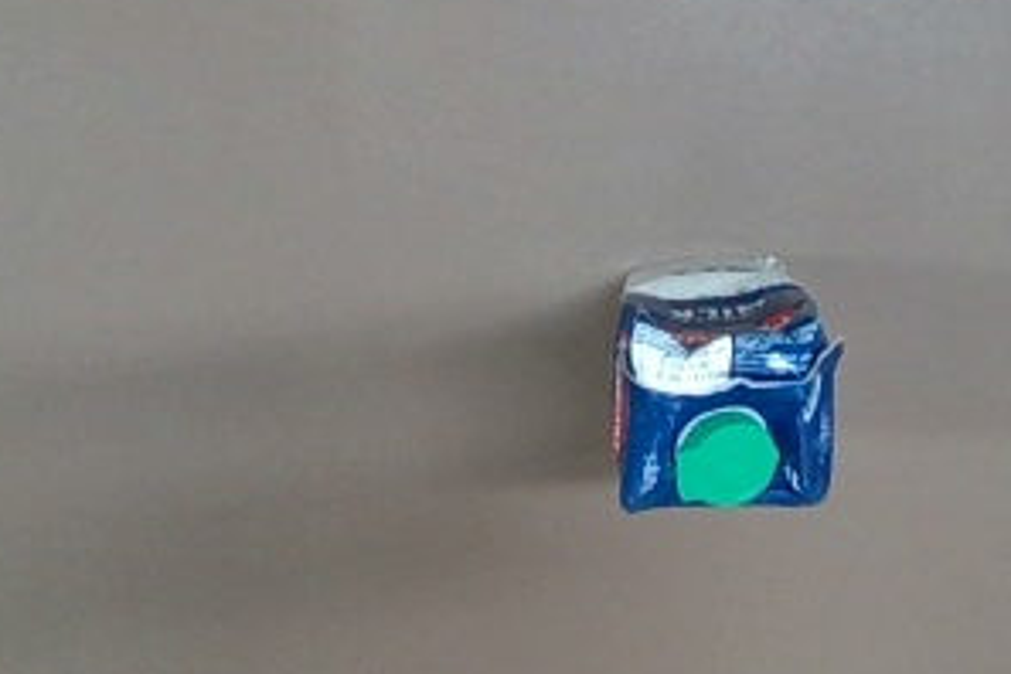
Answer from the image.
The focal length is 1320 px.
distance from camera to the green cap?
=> 0.428 m.
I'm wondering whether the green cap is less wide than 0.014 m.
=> No.
